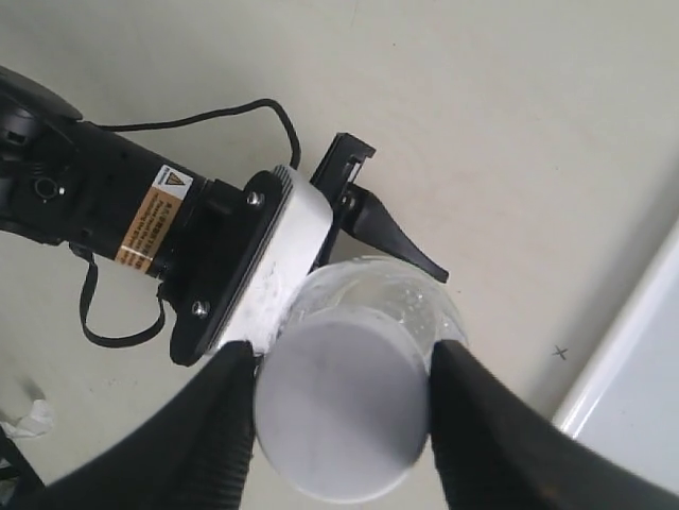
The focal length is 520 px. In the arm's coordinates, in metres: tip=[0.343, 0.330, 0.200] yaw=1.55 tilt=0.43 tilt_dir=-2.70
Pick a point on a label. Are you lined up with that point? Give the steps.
Label: pixel (161, 204)
Spot straight below the gripper: (344, 381)
Error right in the picture ≈ -0.105 m
Error up in the picture ≈ 0.049 m
Picture right, in the arm's axes = (cos(yaw), sin(yaw)) = (cos(1.55), sin(1.55)) = (0.021, 1.000)
Picture up, in the arm's axes = (-sin(yaw), cos(yaw)) = (-1.000, 0.021)
Move = error right × picture right + error up × picture up = -0.105 × (0.021, 1.000) + 0.049 × (-1.000, 0.021) = (-0.051, -0.104) m
Goal = tip + move = (0.343, 0.330) + (-0.051, -0.104) = (0.292, 0.226) m
Length of the move = √((-0.051)² + (-0.104)²) = 0.116 m
Lined up (within 0.02 m)? 0.116 ≥ 0.02, so no
